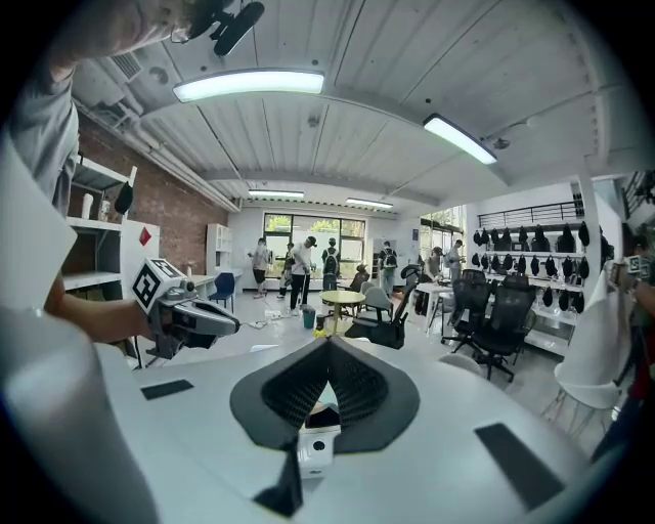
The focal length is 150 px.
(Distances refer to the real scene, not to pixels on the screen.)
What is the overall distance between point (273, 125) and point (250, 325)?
3.030m

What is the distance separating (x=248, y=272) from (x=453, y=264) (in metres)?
6.067

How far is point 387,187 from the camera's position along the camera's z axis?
3.271 m

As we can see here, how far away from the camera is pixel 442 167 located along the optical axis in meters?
2.123

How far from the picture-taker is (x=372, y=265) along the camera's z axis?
4726 mm

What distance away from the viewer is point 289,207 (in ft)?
15.146

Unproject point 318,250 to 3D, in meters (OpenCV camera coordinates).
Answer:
(-0.307, -0.379, 4.978)

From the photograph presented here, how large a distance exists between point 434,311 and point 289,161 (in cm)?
370.1

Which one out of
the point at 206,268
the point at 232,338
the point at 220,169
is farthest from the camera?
the point at 206,268

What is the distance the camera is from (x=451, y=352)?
5.280 ft

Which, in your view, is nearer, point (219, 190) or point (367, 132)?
point (367, 132)

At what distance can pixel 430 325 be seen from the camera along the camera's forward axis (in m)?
2.373

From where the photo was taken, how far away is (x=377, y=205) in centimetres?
350.2

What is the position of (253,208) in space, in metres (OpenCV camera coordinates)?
(-2.376, -1.705, 4.501)

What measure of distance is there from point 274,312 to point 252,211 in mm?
3294

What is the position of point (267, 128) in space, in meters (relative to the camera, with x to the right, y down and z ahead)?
(-0.806, -1.777, 1.608)

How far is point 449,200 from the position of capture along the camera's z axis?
126.89 inches

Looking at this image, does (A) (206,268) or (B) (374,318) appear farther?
(A) (206,268)

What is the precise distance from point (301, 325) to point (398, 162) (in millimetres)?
3323

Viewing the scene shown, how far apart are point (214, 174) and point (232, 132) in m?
1.365

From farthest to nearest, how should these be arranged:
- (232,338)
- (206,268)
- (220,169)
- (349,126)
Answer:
(206,268) → (220,169) → (232,338) → (349,126)

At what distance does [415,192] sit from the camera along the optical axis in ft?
11.109

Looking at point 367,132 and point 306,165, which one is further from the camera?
point 306,165
